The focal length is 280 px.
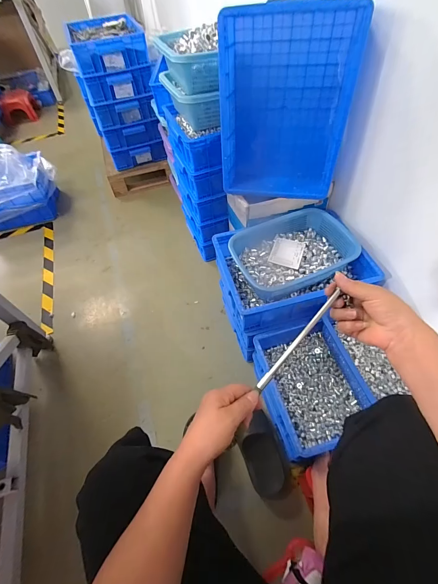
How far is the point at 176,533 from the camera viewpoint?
0.308 m

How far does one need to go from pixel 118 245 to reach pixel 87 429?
32.19 inches

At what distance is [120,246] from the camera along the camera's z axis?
134.7 cm

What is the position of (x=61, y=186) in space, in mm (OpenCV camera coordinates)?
(-887, -593, 1575)

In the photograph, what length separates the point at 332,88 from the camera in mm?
715

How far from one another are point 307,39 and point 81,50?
3.107 feet

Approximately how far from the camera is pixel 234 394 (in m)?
0.384

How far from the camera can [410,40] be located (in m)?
0.554

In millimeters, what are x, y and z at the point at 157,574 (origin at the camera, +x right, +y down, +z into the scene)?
(-64, 294, 290)

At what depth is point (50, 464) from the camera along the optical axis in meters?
0.816

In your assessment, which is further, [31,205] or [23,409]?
[31,205]

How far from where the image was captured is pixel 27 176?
1266mm

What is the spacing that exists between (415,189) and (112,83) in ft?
4.175

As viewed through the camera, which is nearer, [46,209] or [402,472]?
[402,472]

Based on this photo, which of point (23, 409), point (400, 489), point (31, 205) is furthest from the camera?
point (31, 205)

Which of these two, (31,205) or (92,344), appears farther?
(31,205)

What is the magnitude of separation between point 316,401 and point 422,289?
0.388m

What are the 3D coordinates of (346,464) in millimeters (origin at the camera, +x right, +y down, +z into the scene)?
(175, 236, 382)

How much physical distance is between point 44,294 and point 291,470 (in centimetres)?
110.9

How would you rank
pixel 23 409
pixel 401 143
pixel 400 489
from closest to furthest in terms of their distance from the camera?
pixel 400 489
pixel 401 143
pixel 23 409

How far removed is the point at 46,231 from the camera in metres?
1.442

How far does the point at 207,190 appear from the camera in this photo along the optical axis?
0.982 m

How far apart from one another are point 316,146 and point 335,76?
0.166 meters
